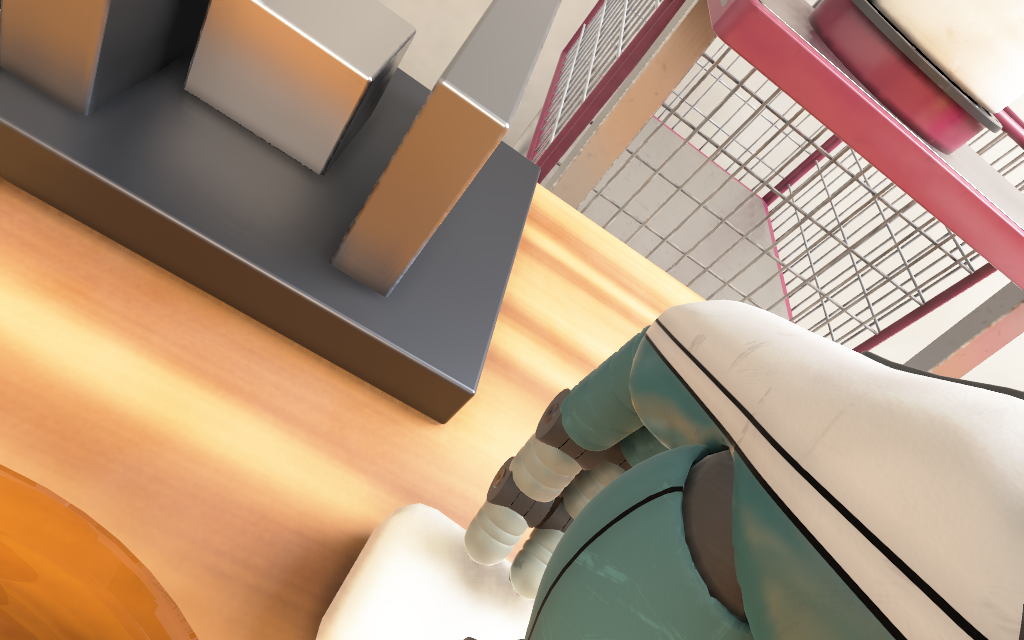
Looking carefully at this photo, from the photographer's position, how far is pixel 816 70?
1.481 feet

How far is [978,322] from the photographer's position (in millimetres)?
725

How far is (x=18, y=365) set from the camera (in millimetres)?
187

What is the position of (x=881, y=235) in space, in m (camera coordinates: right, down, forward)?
(0.884, -0.202, 1.592)

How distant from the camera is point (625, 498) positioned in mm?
92

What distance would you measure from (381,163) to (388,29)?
0.184 ft

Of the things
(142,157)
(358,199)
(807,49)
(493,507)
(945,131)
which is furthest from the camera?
(945,131)

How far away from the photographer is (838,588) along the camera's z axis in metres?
0.060

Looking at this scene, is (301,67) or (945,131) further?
(945,131)

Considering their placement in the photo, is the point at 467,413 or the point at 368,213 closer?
the point at 368,213

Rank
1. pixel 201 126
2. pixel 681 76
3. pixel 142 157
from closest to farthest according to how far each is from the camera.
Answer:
pixel 142 157 → pixel 201 126 → pixel 681 76

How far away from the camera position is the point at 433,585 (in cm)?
18.5

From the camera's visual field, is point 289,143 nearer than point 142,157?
No

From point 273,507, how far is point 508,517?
0.077 metres

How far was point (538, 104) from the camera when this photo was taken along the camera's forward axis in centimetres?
152.8

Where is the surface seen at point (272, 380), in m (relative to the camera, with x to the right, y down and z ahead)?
(-0.083, 0.021, 0.230)

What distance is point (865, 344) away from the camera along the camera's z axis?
0.881 meters

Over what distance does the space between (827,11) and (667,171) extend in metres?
0.621

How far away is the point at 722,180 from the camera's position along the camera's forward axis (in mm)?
1259

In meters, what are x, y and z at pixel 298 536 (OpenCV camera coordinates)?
(-0.065, 0.066, 0.203)

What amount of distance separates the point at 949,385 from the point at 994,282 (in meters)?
1.916

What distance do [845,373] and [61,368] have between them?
20.5 centimetres

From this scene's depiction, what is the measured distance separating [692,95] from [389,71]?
4.345 ft
